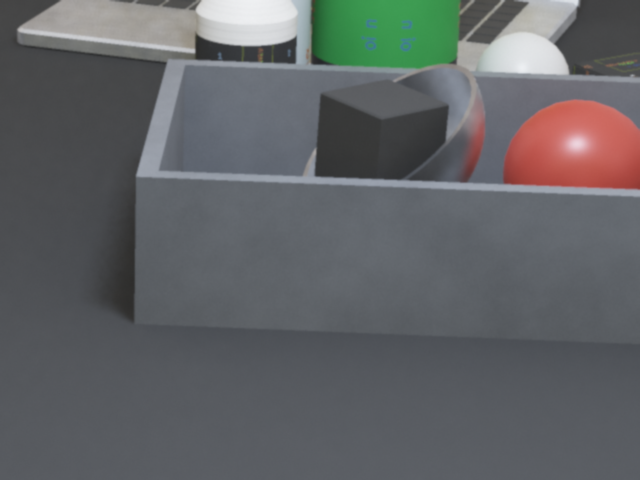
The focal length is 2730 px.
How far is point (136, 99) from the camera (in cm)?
166.2
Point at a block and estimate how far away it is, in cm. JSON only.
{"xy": [377, 131], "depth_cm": 132.4}
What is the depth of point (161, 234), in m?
1.301
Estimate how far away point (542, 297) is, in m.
1.308
